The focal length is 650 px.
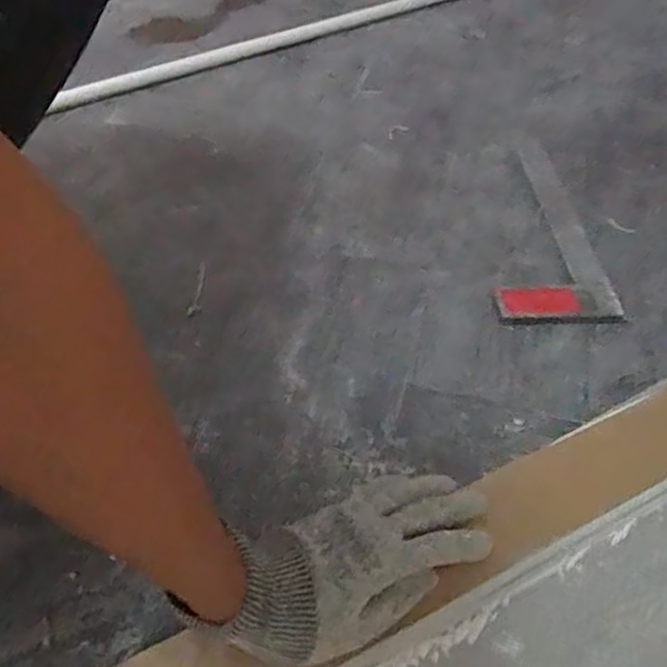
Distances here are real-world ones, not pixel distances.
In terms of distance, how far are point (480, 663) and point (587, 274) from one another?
0.408 metres

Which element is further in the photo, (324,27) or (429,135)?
(324,27)

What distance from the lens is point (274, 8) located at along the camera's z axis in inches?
41.64

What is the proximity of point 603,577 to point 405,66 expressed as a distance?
745 mm

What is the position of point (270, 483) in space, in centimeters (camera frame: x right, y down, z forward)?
(-5.0, 11.9, 51.2)

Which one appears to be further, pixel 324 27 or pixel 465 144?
pixel 324 27

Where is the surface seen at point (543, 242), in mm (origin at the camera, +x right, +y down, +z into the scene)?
(228, -99, 712)

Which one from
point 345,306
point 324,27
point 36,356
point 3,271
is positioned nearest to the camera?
point 3,271

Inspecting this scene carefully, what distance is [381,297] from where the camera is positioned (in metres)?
0.646

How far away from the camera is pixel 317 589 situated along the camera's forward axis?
0.393 m

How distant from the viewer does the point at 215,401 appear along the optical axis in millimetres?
550

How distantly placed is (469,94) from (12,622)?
2.668 feet

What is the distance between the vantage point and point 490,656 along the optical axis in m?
0.436

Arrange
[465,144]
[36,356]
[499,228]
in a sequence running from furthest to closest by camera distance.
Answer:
[465,144] → [499,228] → [36,356]

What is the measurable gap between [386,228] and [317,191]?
0.100 m

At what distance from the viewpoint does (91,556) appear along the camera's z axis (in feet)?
1.508

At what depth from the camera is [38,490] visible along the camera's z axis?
260 millimetres

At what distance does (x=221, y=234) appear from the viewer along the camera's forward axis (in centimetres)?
69.2

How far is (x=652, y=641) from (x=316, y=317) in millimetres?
370

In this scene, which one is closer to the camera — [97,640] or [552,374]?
[97,640]

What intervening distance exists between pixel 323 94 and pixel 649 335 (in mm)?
541

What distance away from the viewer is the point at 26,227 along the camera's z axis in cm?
20.0

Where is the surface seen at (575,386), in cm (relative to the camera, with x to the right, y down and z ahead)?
(21.7, 4.8, 58.8)
